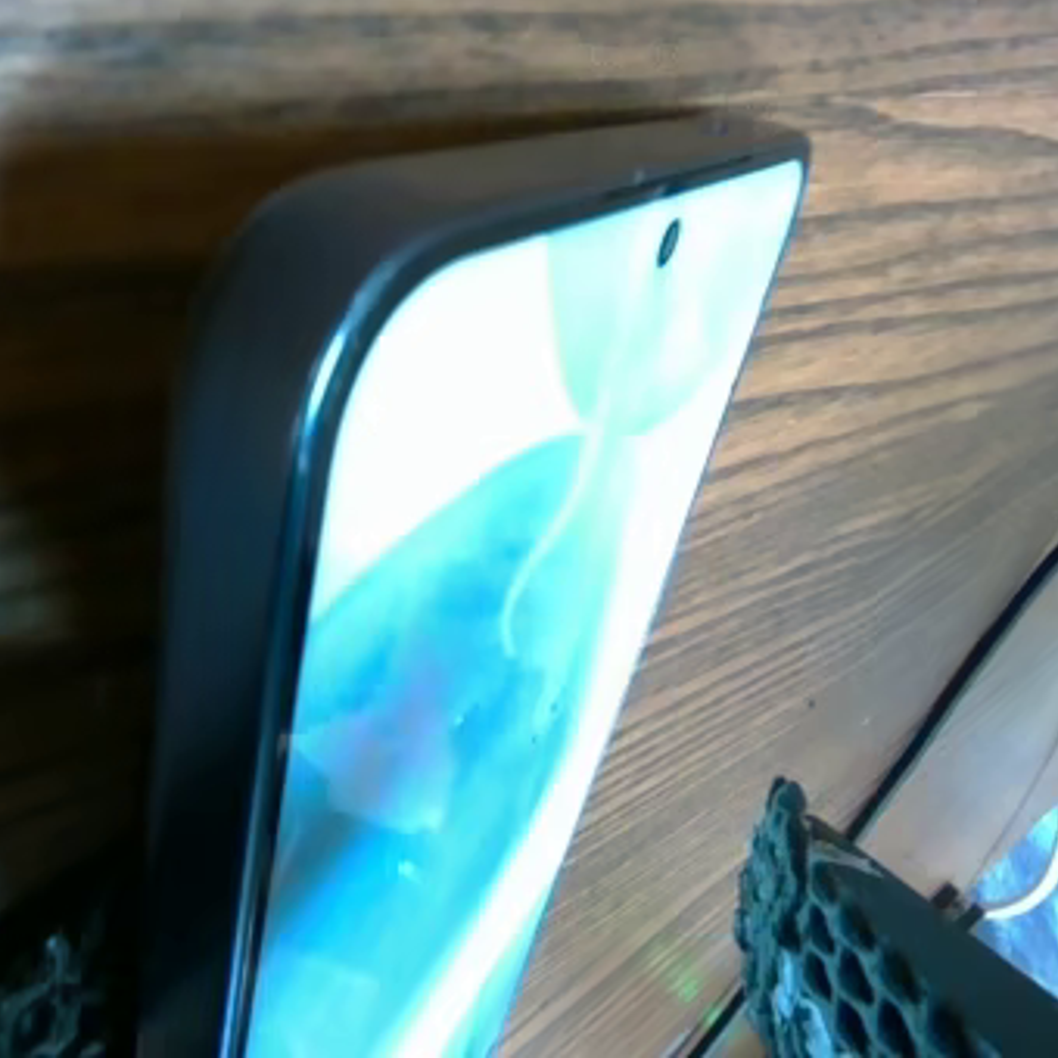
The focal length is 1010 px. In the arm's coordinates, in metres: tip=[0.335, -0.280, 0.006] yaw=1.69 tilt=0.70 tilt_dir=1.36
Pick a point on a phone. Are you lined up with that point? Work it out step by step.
Phone: pixel (483, 309)
Spot straight below the gripper: (357, 725)
Offset right in the picture ≈ 0.002 m
Offset up in the picture ≈ 0.056 m
Picture right, in the arm's axes = (cos(yaw), sin(yaw)) = (cos(1.69), sin(1.69)) = (-0.119, 0.993)
Picture up, in the arm's axes = (-sin(yaw), cos(yaw)) = (-0.993, -0.119)
Move = offset right · picture right + offset up · picture up = 0.002 · (-0.119, 0.993) + 0.056 · (-0.993, -0.119) = (-0.056, -0.005) m
New position = tip + move = (0.335, -0.280) + (-0.056, -0.005) = (0.279, -0.285) m
Length of the move = √((-0.056)² + (-0.005)²) = 0.056 m
Lined up (within 0.02 m)? 0.056 ≥ 0.02, so no
